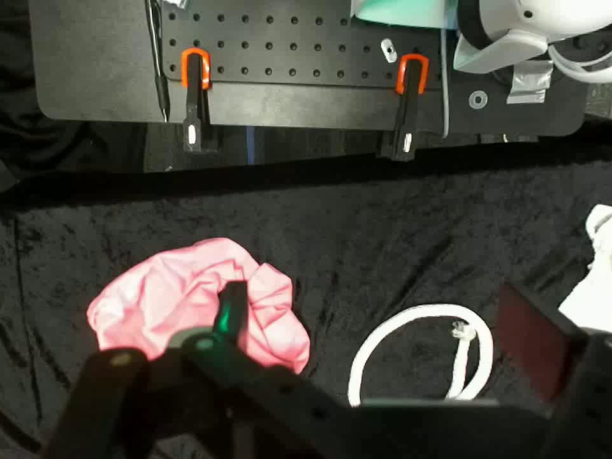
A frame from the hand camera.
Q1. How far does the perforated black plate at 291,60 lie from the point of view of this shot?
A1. 49.4 cm or so.

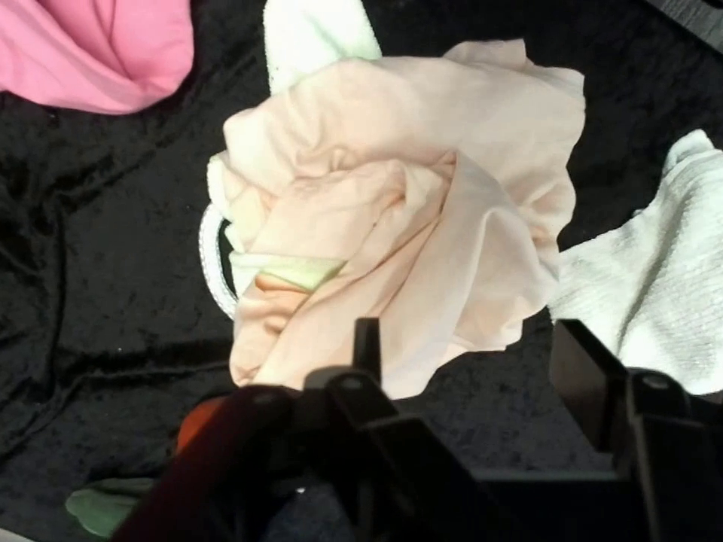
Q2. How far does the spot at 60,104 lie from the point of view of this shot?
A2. 33.6 cm or so.

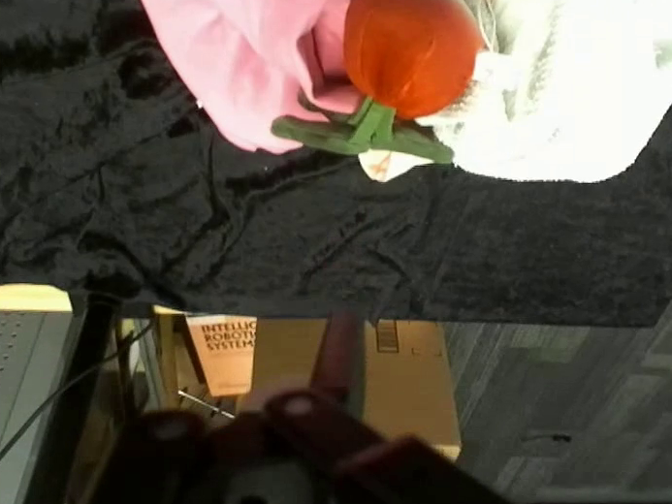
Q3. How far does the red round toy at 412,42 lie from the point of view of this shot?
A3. 36.7 cm or so.

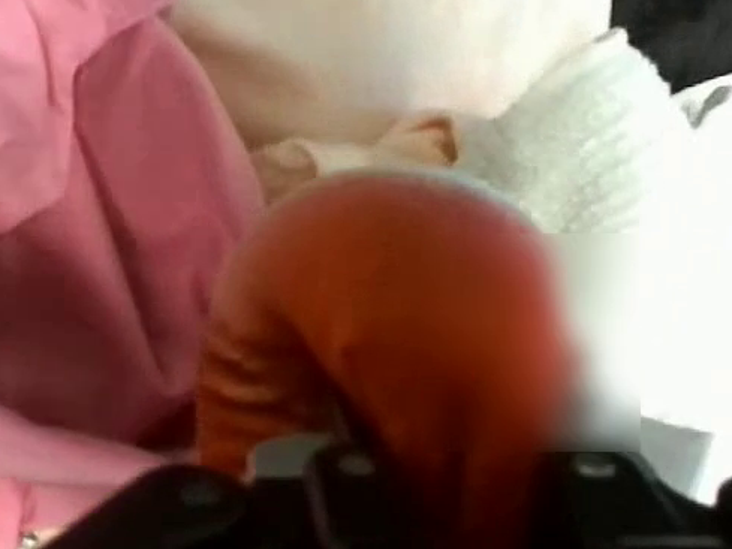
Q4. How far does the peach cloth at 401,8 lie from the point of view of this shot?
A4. 29.3 cm or so.

